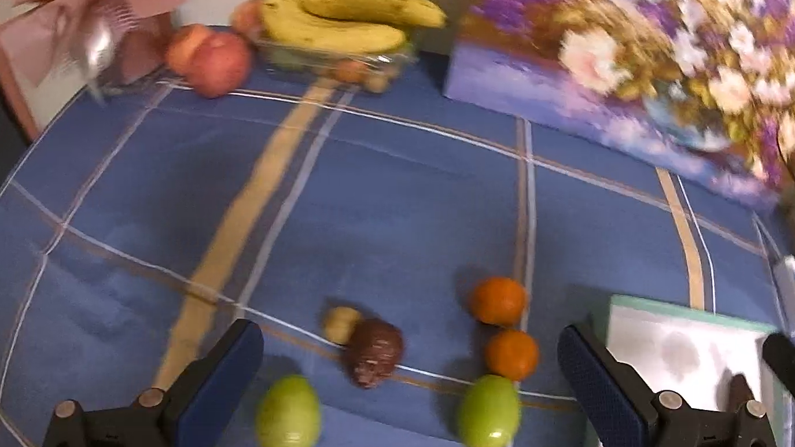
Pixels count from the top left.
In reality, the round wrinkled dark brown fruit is 3.2 cm wide.
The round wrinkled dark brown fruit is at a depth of 20.1 cm.
